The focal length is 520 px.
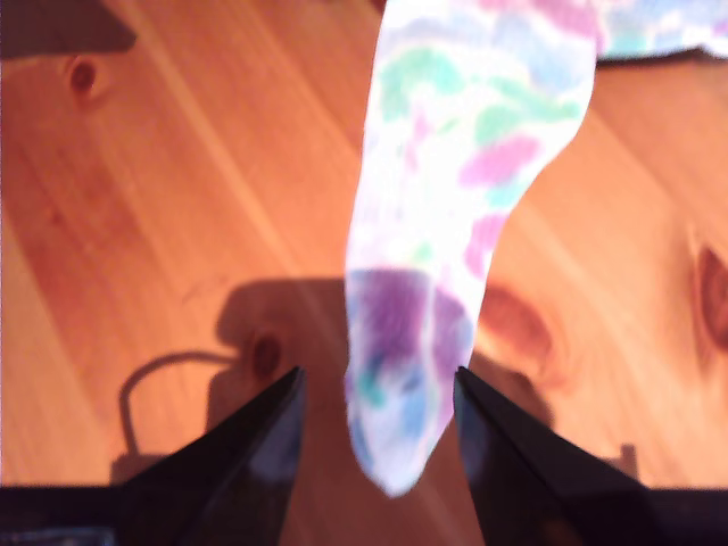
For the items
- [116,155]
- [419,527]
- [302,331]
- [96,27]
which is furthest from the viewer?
[96,27]

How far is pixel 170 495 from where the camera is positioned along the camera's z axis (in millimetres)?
65

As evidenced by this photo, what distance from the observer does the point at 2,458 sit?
0.194 meters

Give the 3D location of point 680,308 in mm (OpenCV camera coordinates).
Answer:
(118, 14, 198)

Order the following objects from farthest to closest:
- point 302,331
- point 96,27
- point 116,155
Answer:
point 96,27 > point 116,155 > point 302,331

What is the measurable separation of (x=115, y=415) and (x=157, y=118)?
0.129 meters

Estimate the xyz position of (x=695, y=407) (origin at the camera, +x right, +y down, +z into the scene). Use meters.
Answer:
(0.117, 0.049, 0.188)

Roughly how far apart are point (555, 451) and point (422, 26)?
0.565 feet

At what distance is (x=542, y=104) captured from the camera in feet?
0.661

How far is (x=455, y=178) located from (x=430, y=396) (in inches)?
3.14

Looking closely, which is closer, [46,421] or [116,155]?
[46,421]

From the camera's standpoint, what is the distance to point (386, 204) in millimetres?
171

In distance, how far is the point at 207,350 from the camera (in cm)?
20.3

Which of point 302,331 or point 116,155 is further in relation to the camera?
point 116,155

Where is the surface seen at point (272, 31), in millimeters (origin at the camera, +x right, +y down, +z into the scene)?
(-46, -114, 245)

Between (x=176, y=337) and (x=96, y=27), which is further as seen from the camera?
(x=96, y=27)

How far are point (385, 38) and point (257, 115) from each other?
66 mm

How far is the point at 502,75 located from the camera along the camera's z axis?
0.200 meters

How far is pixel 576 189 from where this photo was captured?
214 mm

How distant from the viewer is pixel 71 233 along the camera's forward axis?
8.66 inches

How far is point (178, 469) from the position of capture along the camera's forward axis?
0.273 ft

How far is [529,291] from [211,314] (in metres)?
0.126

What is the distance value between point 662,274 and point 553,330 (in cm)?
4.9
